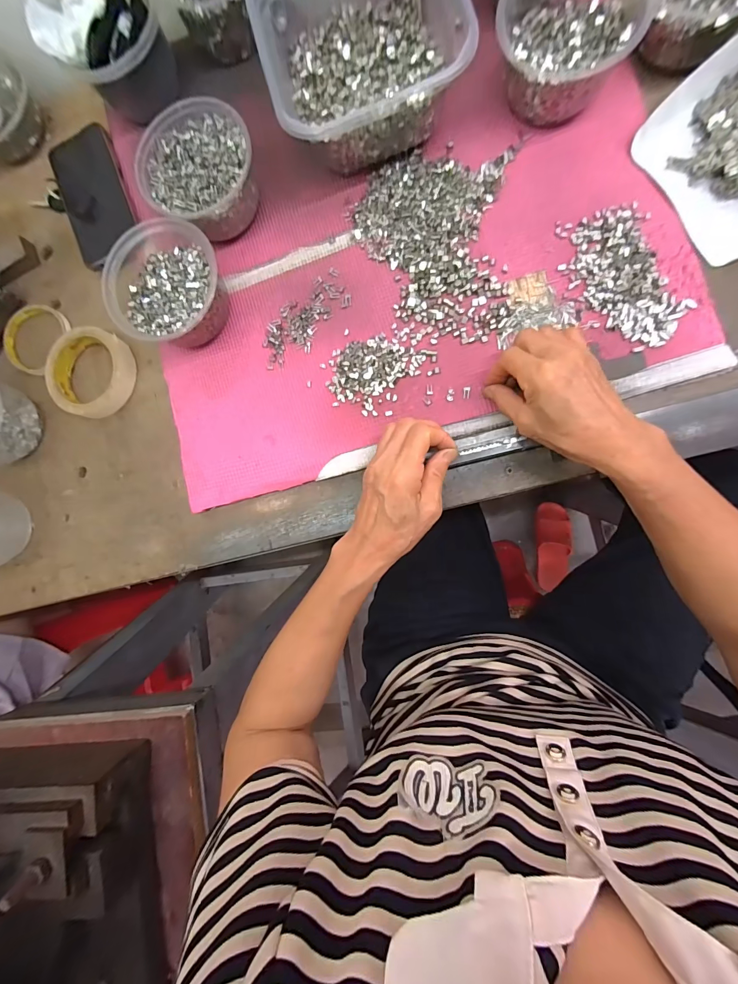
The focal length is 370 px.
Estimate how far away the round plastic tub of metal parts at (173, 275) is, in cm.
37.5
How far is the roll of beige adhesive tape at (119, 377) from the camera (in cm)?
41.9
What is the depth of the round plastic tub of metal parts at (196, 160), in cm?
37.7
